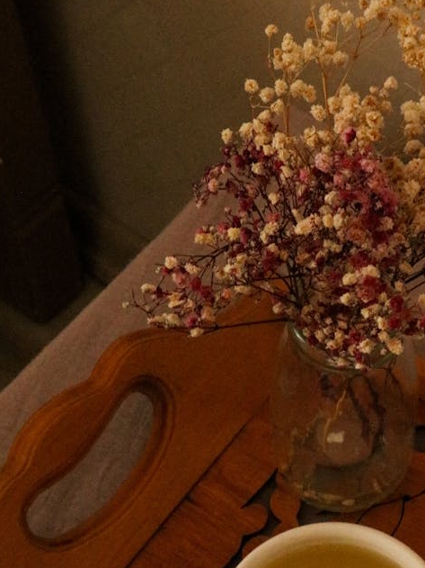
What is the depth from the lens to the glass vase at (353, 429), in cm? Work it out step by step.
Opposite edges: (288, 325), (384, 501)
True span across the line of sight ≈ 13.0 cm
Span in the image = √((384 − 288)² + (501 − 325)²) = 200 px
Focal length ≈ 1060 px
Distance from the camera = focal length × true span ÷ span in the image = 1060 × 13.0 ÷ 200 = 68.9 cm
